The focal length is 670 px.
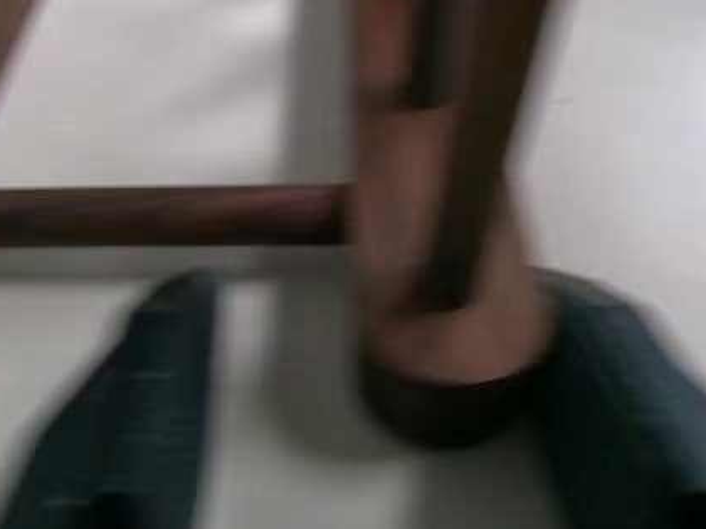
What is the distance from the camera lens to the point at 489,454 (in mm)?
87

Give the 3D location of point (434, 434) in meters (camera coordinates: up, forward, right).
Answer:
(-0.021, 0.084, 0.010)

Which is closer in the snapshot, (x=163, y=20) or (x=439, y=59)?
(x=439, y=59)

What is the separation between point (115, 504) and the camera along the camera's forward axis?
0.206 feet

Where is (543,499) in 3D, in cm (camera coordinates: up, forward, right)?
(-2.9, 8.4, 2.3)

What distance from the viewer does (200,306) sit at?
0.091 meters

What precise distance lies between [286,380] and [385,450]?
1.6 centimetres

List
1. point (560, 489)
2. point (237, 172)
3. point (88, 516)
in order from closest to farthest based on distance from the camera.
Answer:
point (88, 516)
point (560, 489)
point (237, 172)

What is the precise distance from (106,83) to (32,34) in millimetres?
30

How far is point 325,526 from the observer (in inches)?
3.19

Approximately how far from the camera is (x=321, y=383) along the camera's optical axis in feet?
0.302

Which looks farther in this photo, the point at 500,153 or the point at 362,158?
the point at 362,158

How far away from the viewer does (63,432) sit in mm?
67

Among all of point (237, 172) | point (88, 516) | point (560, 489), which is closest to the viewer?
point (88, 516)

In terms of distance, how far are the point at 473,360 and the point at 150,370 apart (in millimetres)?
39

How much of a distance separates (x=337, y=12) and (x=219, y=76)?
0.033 meters

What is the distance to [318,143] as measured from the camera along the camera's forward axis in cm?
12.0

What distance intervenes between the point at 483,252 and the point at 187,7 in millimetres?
101

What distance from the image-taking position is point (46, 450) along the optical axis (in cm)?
6.5

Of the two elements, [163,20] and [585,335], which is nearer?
[585,335]

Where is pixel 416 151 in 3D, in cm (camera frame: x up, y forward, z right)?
(1.7, 10.2, 1.0)

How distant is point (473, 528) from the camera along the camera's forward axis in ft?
0.269
